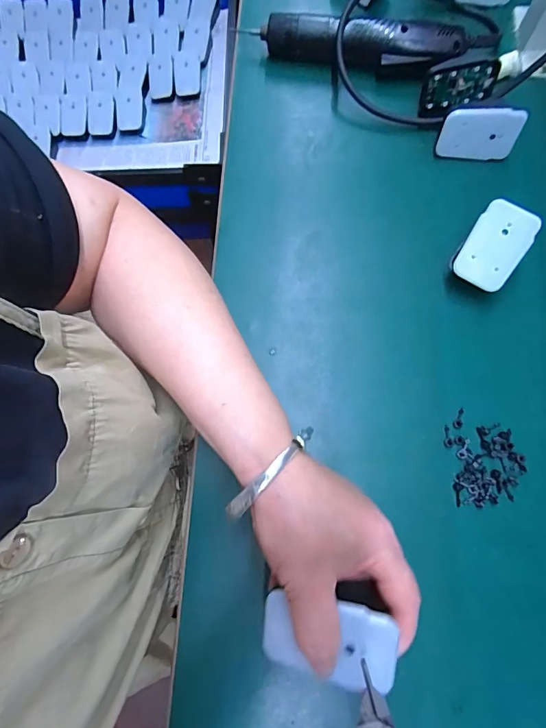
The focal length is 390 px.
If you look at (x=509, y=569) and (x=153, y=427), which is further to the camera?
(x=509, y=569)

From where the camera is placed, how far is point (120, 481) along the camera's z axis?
20.7 cm

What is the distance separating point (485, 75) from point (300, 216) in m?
0.217

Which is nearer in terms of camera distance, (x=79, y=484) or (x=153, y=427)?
(x=79, y=484)

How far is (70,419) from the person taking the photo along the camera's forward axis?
171 millimetres

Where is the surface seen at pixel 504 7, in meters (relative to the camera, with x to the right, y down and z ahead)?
(0.256, -0.394, 0.429)

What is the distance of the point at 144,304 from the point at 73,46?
765 millimetres

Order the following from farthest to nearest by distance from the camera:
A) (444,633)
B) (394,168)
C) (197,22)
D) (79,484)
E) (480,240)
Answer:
1. (197,22)
2. (394,168)
3. (480,240)
4. (444,633)
5. (79,484)

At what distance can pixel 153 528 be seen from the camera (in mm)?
287

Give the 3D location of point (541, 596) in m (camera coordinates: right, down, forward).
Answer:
(0.193, 0.167, 0.278)

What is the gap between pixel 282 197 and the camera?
37.6 centimetres

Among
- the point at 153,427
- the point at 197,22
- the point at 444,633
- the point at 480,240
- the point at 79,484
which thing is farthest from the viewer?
the point at 197,22

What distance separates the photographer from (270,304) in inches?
13.64

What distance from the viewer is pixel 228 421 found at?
0.670 feet

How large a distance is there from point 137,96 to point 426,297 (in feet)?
2.059

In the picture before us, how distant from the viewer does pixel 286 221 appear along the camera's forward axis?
36.9 cm

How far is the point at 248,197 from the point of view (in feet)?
1.222

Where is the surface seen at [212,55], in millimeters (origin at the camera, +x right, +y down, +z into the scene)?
(-110, -558, 701)

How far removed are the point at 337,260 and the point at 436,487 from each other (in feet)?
0.687

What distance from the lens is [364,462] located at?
0.309m

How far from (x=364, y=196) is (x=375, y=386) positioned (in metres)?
0.192

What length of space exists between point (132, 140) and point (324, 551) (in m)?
0.705

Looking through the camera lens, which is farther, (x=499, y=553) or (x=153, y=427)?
(x=499, y=553)
